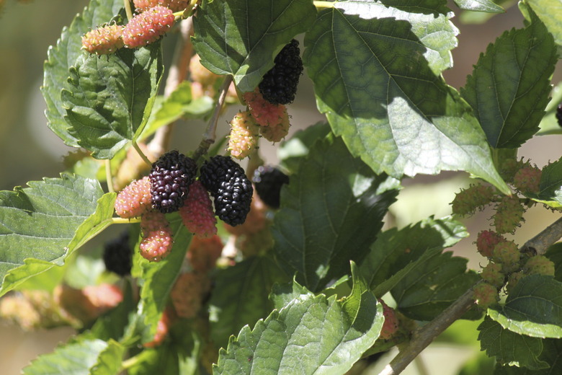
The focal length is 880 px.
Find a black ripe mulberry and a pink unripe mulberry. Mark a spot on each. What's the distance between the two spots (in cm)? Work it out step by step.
Black ripe mulberry: pixel (228, 189), depth ≈ 27.2 cm
Pink unripe mulberry: pixel (199, 212), depth ≈ 27.6 cm
Gap across the image ≈ 1.2 cm
Depth gap = 27.6 - 27.2 = 0.4 cm
Straight-line distance = √(gap across the image² + depth gap²) = √(1.2² + 0.4²) = 1.3 cm
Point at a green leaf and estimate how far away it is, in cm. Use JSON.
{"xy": [329, 214], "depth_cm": 30.9}
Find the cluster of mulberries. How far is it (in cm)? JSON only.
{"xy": [135, 28], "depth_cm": 26.5}
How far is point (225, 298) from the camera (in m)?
0.339
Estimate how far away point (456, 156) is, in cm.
25.4
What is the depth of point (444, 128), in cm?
25.9
